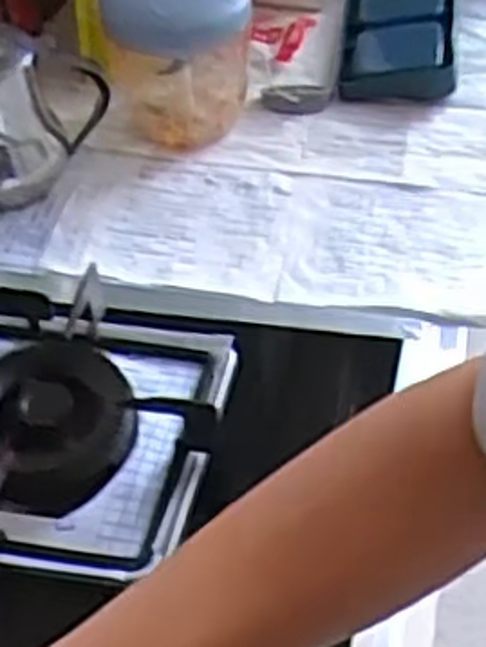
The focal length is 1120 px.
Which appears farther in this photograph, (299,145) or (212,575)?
(299,145)

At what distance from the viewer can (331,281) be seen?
2.878 feet

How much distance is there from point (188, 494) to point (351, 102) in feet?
1.528

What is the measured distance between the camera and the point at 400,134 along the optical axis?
1.004 m

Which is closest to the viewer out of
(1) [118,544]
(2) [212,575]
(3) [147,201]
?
(2) [212,575]

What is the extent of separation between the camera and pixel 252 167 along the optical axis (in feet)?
3.204

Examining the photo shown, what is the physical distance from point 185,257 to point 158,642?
1.856ft

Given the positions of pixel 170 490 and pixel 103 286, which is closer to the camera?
pixel 170 490

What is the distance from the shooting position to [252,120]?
3.324 ft

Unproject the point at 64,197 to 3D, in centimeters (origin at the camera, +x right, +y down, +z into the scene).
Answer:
(-14.8, -10.4, 94.5)

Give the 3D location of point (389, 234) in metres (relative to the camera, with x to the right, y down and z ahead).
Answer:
(0.121, -0.074, 0.916)

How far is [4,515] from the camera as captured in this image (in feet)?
2.343

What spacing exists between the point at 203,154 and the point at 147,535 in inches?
15.94

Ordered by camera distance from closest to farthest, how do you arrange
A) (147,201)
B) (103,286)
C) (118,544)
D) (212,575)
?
(212,575), (118,544), (103,286), (147,201)

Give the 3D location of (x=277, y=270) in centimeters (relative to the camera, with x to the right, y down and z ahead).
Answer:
(2.7, -4.2, 88.5)

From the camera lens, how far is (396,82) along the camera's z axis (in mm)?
1038

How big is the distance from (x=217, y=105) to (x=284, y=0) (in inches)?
8.43

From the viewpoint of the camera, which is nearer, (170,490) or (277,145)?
(170,490)

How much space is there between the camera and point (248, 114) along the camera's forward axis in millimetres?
1015

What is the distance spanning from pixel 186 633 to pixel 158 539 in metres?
0.339

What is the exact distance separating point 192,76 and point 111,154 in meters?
0.099

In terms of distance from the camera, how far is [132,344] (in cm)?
80.7

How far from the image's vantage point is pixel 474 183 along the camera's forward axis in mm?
959
